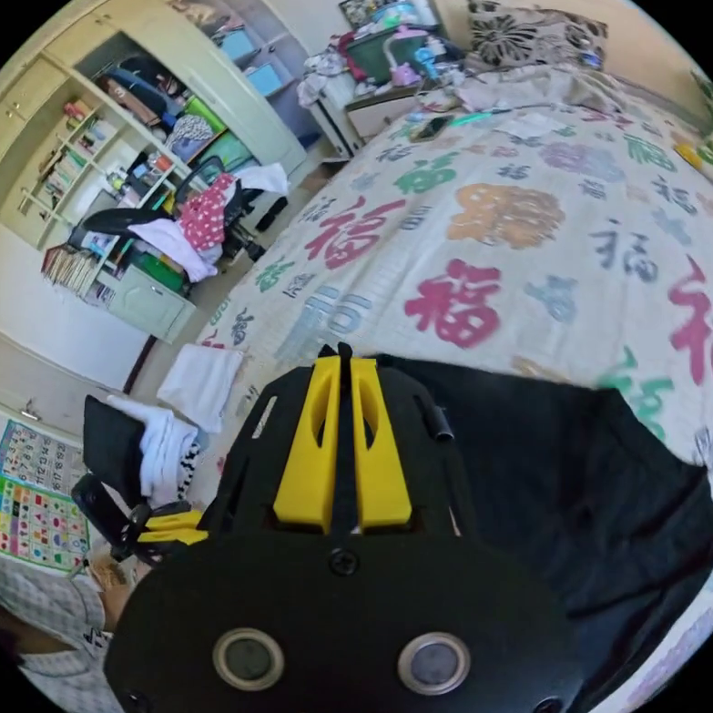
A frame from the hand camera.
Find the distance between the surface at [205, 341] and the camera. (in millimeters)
449

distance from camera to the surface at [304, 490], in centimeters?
6.2

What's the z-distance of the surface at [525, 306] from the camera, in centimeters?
20.3

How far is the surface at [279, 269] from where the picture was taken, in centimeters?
43.6

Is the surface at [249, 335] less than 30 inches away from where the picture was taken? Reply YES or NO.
YES.

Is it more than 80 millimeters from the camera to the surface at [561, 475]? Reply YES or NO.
YES.

